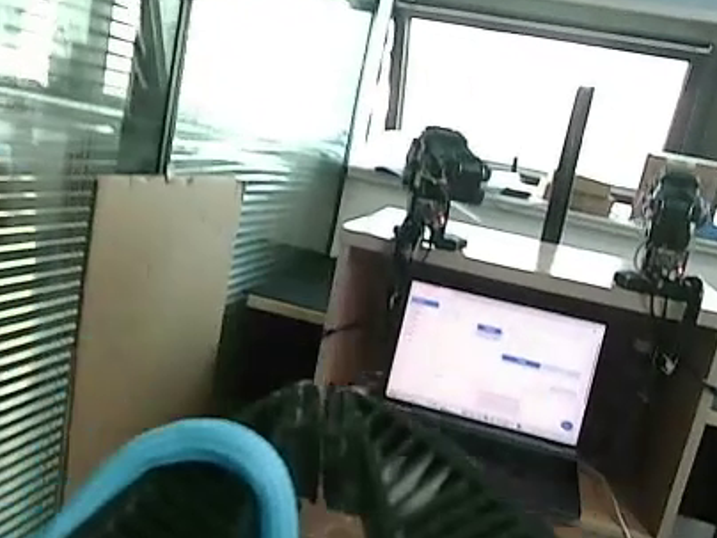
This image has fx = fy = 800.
Estimate the camera's range to point (11, 284). Use m. Answer in JSON. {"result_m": 1.25}
Is it point (490, 43) or point (189, 247) that's farther from the camera? Answer in JSON. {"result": "point (490, 43)"}
How far are point (11, 284) and point (666, 304) from each other in m? Answer in JSON. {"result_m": 1.08}
